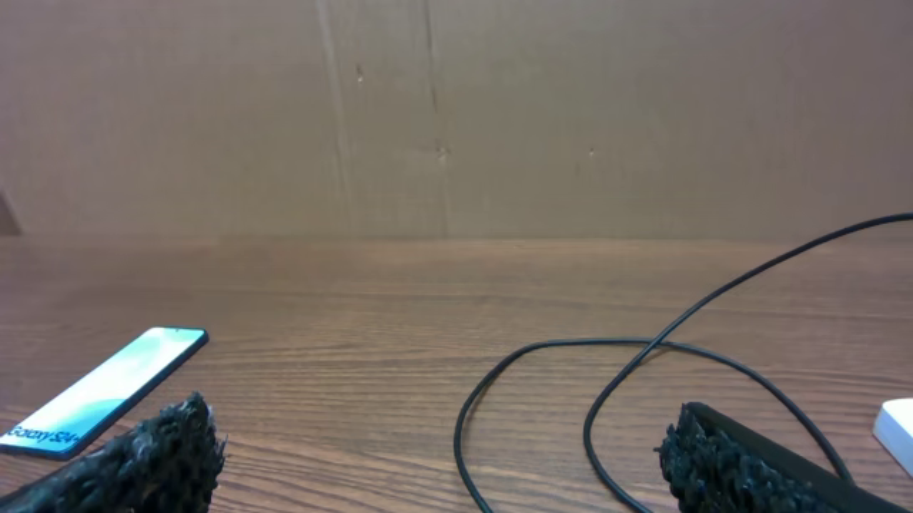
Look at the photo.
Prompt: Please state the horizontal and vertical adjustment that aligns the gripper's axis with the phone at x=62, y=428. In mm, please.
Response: Left 309 mm / down 203 mm.

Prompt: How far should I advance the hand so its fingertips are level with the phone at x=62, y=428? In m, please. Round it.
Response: 0.20 m.

